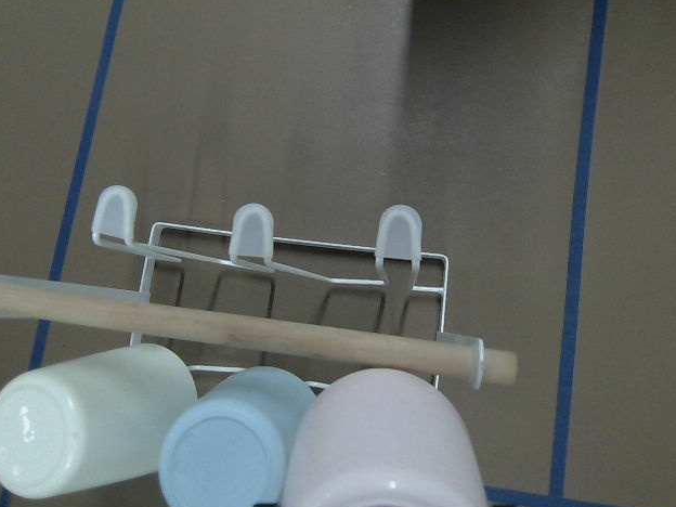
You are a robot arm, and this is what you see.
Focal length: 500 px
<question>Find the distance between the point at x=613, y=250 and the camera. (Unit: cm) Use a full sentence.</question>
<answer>The point at x=613, y=250 appears at a camera distance of 37.0 cm.</answer>
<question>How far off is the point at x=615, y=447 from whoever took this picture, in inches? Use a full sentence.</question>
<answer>From the lens, the point at x=615, y=447 is about 13.8 in away.</answer>
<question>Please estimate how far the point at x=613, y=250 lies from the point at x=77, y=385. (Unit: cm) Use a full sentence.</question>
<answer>A straight line from the point at x=613, y=250 to the point at x=77, y=385 would be 35.8 cm long.</answer>
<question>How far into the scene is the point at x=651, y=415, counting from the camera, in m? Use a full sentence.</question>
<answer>Along the camera's viewing axis, the point at x=651, y=415 is 0.351 m out.</answer>
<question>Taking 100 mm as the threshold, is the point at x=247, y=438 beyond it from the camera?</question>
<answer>yes</answer>
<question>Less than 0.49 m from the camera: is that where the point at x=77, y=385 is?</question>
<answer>yes</answer>
